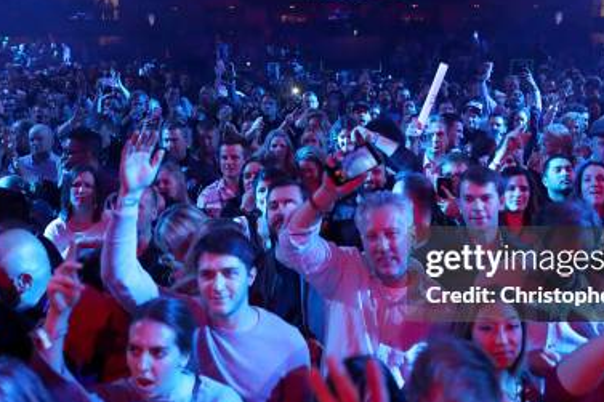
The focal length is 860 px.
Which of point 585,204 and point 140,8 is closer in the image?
point 585,204

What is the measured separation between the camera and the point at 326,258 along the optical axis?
3.39 meters

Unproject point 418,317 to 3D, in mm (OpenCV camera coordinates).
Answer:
(441, 440, 3252)

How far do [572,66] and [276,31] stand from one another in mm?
9521

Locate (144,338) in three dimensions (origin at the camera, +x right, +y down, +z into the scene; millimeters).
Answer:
(-474, 416, 2627)

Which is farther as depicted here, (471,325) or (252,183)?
(252,183)

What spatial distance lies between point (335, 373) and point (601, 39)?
82.4 ft

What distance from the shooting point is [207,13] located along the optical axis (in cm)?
2723

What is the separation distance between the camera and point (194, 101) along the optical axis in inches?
527

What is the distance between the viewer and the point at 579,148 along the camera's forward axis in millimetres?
6430

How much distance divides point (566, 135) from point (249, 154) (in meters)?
2.28

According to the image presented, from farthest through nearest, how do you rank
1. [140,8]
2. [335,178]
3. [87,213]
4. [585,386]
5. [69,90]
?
[140,8], [69,90], [87,213], [335,178], [585,386]

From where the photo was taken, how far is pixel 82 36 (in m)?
24.5

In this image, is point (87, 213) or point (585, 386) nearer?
point (585, 386)

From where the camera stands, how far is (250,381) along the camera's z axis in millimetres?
3023

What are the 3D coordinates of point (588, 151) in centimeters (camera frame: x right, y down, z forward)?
(214, -37, 636)

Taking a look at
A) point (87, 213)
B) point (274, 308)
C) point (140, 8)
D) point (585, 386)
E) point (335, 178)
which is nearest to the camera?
point (585, 386)

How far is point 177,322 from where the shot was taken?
2.65m

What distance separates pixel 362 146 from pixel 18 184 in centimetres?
238

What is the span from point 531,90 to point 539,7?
49.1ft

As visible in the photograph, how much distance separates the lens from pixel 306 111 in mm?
8237

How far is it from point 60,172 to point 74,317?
3261mm

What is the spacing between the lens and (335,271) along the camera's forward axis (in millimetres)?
3435
